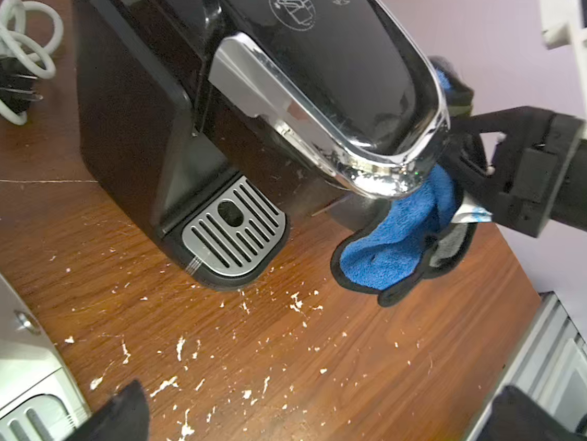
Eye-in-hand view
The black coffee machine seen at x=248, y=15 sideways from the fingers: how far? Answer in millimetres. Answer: 27 mm left
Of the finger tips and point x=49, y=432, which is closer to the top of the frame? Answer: the finger tips
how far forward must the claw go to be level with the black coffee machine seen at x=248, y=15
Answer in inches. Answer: 3.8 in
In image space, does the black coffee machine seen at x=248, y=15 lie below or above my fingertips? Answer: above
